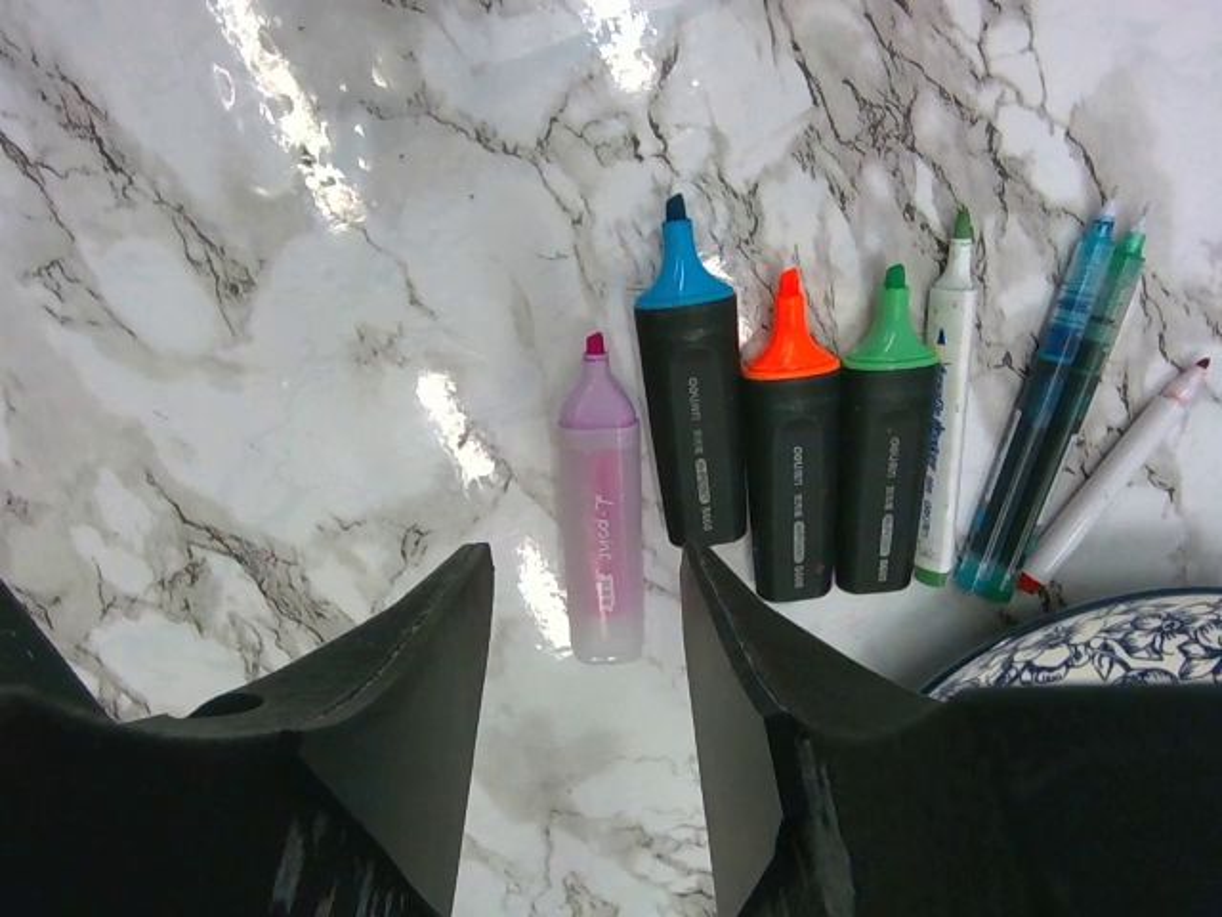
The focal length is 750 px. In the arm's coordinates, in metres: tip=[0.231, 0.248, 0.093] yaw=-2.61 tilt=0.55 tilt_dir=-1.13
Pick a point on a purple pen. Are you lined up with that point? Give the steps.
Purple pen: at (600, 430)
Spot straight below the gripper: (581, 460)
Gap right in the image ≈ 0.005 m
Gap up in the image ≈ 0.009 m
Image right, in the arm's axes = (cos(yaw), sin(yaw)) = (cos(-2.61), sin(-2.61)) = (-0.862, -0.507)
Image up, in the arm's axes = (-sin(yaw), cos(yaw)) = (0.507, -0.862)
Move = gap right * image right + gap up * image up = 0.005 * (-0.862, -0.507) + 0.009 * (0.507, -0.862) = (0.000, -0.010) m
New position = tip + move = (0.231, 0.248) + (0.000, -0.010) = (0.231, 0.238) m
Length of the move = sqrt(0.000^2 + (-0.010)^2) = 0.010 m
Lined up (within 0.02 m)? 0.010 < 0.02, so yes
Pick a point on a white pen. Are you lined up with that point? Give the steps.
White pen: at (1165, 411)
Spot straight below the gripper: (581, 460)
Gap right in the image ≈ 0.174 m
Gap up in the image ≈ 0.008 m
Image right, in the arm's axes = (cos(yaw), sin(yaw)) = (cos(-2.61), sin(-2.61)) = (-0.862, -0.507)
Image up, in the arm's axes = (-sin(yaw), cos(yaw)) = (0.507, -0.862)
Move = gap right * image right + gap up * image up = 0.174 * (-0.862, -0.507) + 0.008 * (0.507, -0.862) = (-0.146, -0.095) m
New position = tip + move = (0.231, 0.248) + (-0.146, -0.095) = (0.085, 0.153) m
Length of the move = sqrt((-0.146)^2 + (-0.095)^2) = 0.174 m
Lined up (within 0.02 m)? 0.174 >= 0.02, so no
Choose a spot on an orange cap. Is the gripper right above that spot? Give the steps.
Orange cap: at (791, 354)
Spot straight below the gripper: (581, 460)
Gap right in the image ≈ 0.057 m
Gap up in the image ≈ 0.028 m
Image right, in the arm's axes = (cos(yaw), sin(yaw)) = (cos(-2.61), sin(-2.61)) = (-0.862, -0.507)
Image up, in the arm's axes = (-sin(yaw), cos(yaw)) = (0.507, -0.862)
Move = gap right * image right + gap up * image up = 0.057 * (-0.862, -0.507) + 0.028 * (0.507, -0.862) = (-0.035, -0.053) m
New position = tip + move = (0.231, 0.248) + (-0.035, -0.053) = (0.196, 0.195) m
Length of the move = sqrt((-0.035)^2 + (-0.053)^2) = 0.064 m
Lined up (within 0.02 m)? 0.064 >= 0.02, so no
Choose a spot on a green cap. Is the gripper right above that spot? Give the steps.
Green cap: at (892, 344)
Spot straight below the gripper: (581, 460)
Gap right in the image ≈ 0.084 m
Gap up in the image ≈ 0.031 m
Image right, in the arm's axes = (cos(yaw), sin(yaw)) = (cos(-2.61), sin(-2.61)) = (-0.862, -0.507)
Image up, in the arm's axes = (-sin(yaw), cos(yaw)) = (0.507, -0.862)
Move = gap right * image right + gap up * image up = 0.084 * (-0.862, -0.507) + 0.031 * (0.507, -0.862) = (-0.057, -0.069) m
New position = tip + move = (0.231, 0.248) + (-0.057, -0.069) = (0.174, 0.179) m
Length of the move = sqrt((-0.057)^2 + (-0.069)^2) = 0.089 m
Lined up (within 0.02 m)? 0.089 >= 0.02, so no
